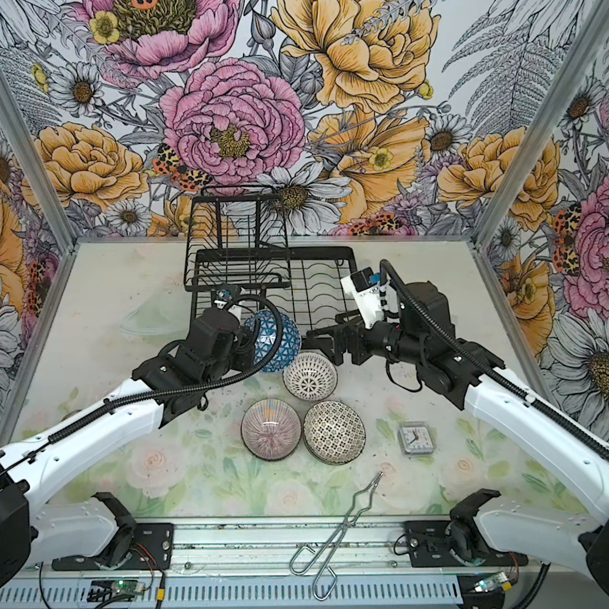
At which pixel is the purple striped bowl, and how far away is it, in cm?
(271, 429), 86.7 cm
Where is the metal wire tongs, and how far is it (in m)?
(321, 553), 0.750 m
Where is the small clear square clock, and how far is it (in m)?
(416, 439), 0.858 m
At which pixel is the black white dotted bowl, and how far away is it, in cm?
(334, 433), 85.8 cm
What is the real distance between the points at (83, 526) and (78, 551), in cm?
8.2
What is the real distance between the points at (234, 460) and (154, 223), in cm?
69.9
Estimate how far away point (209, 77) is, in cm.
92.5
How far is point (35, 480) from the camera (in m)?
0.43
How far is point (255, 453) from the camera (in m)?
0.80
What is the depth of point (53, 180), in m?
1.12
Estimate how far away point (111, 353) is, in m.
1.02
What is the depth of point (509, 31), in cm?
86.0
